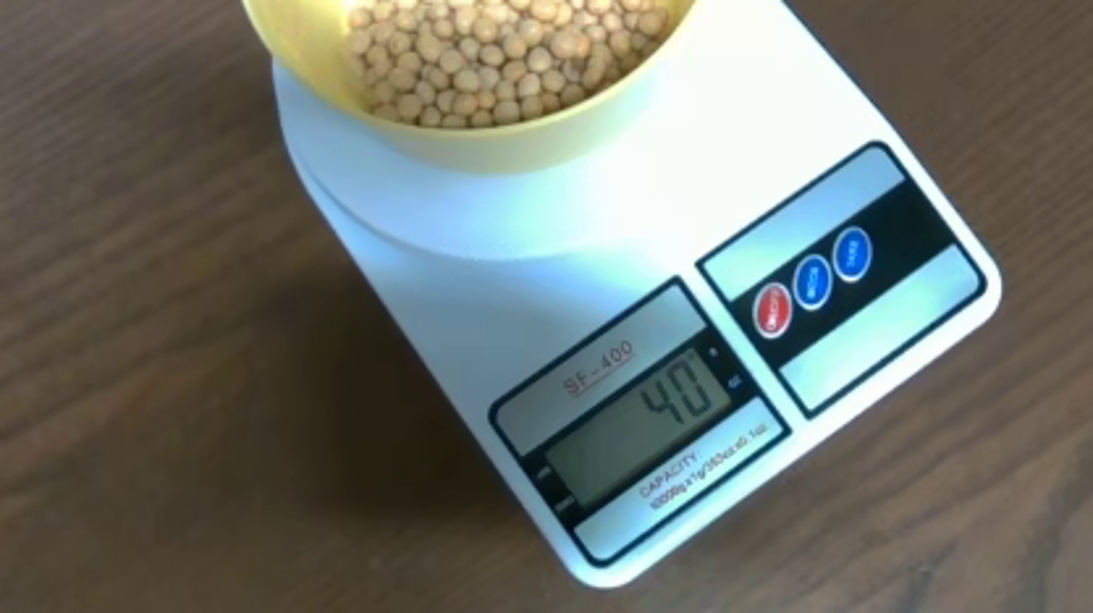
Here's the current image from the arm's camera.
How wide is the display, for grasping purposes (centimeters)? 2.0 cm.
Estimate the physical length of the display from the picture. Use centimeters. 5.1 cm.
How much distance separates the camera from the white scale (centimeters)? 24.3 cm.
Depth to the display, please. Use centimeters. 24.1 cm.
